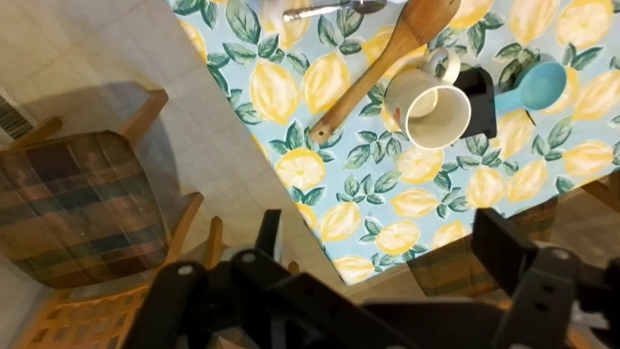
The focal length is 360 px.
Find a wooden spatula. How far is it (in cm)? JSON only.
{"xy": [427, 15], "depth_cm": 45.2}
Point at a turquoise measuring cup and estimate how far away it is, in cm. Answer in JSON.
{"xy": [536, 91], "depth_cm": 51.8}
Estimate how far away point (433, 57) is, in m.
0.47
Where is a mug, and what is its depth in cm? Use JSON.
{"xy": [429, 105], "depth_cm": 49.6}
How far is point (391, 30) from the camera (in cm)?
47.2
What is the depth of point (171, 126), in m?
1.29
